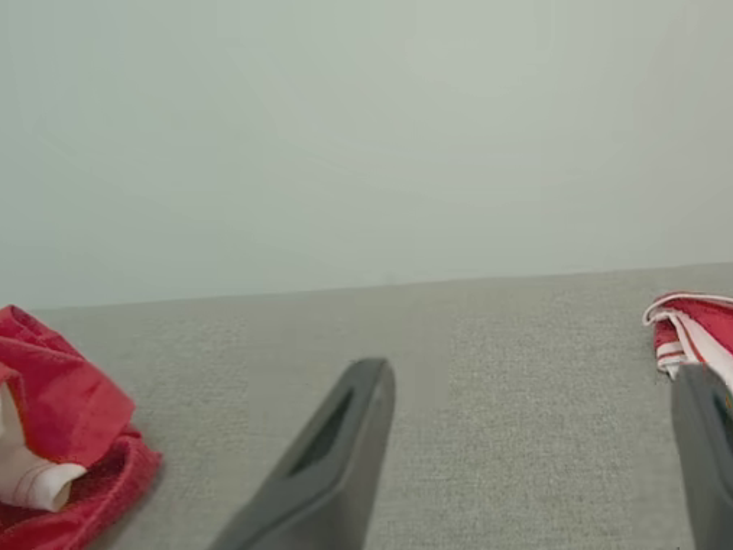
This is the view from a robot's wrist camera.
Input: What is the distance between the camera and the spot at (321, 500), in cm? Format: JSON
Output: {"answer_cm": 8.5}
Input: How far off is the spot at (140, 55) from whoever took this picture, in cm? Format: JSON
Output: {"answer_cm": 72.4}
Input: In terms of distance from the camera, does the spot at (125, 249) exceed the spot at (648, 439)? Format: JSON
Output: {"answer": true}
